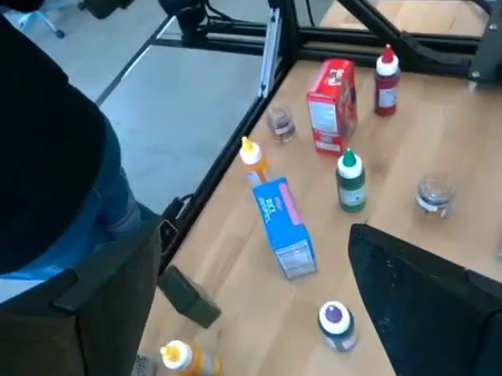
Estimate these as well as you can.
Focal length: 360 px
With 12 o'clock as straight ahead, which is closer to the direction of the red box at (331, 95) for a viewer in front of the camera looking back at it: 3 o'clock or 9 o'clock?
9 o'clock.

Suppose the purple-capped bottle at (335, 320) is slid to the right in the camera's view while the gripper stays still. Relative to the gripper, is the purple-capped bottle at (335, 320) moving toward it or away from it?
Away from it.

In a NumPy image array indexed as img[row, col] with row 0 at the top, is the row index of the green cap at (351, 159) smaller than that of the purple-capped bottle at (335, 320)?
Yes.

